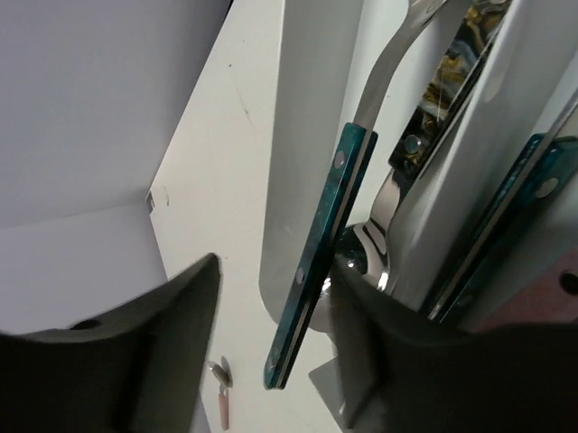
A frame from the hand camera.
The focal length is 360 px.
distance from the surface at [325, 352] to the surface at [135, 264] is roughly 71.3 cm
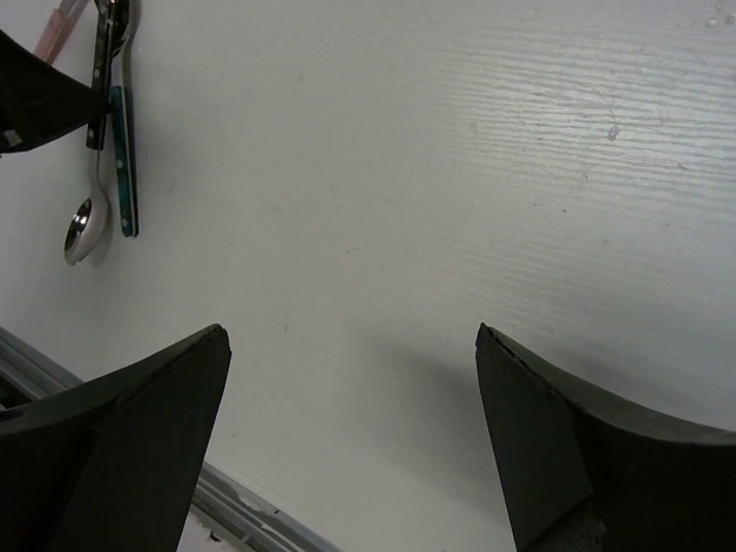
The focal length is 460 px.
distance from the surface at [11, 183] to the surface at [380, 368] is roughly 44.1 cm
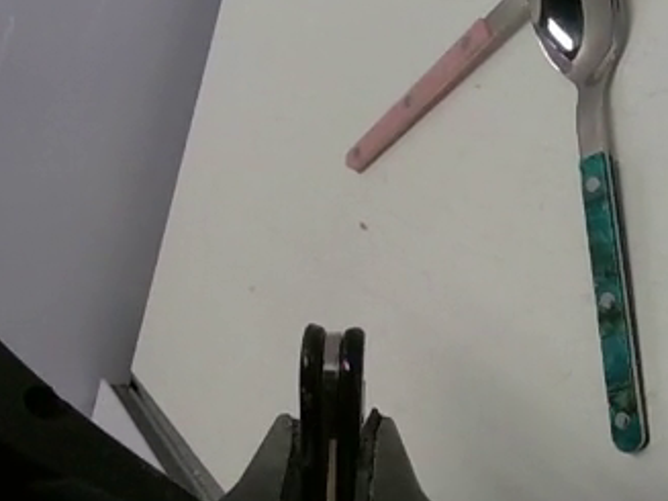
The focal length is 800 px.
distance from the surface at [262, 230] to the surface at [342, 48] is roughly 12.7 cm
